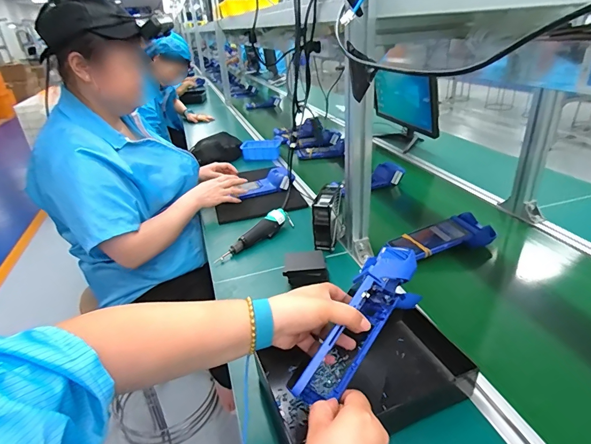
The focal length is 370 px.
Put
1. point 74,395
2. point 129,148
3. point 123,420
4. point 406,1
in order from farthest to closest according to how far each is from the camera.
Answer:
1. point 123,420
2. point 129,148
3. point 406,1
4. point 74,395

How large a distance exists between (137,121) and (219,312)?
752 millimetres

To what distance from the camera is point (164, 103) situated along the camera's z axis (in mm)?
2055

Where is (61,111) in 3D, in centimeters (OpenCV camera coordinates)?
(-52.4, -24.6, 83.3)

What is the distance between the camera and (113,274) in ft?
3.089

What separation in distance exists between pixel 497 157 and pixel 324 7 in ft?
3.023

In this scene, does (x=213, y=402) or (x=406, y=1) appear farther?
(x=213, y=402)

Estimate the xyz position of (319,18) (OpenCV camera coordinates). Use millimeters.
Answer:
(54, -461, 846)

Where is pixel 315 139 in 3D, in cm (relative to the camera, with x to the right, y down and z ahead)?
(8.1, -34.4, 154.7)

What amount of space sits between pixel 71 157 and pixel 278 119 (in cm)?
222.5

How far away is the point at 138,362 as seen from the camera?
0.378m

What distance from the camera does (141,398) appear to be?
4.124 feet

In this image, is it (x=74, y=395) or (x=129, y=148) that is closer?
(x=74, y=395)

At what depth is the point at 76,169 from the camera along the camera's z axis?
0.771 metres

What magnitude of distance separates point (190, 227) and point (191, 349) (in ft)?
2.193

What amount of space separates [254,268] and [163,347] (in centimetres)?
46.1

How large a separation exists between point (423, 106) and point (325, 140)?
446 millimetres

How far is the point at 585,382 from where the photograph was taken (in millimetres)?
704

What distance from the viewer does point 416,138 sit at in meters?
1.463

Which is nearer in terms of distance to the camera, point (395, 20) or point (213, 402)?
point (395, 20)

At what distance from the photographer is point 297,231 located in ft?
3.134

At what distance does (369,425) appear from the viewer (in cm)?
34.0

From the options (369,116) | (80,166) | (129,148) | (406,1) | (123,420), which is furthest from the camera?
(123,420)
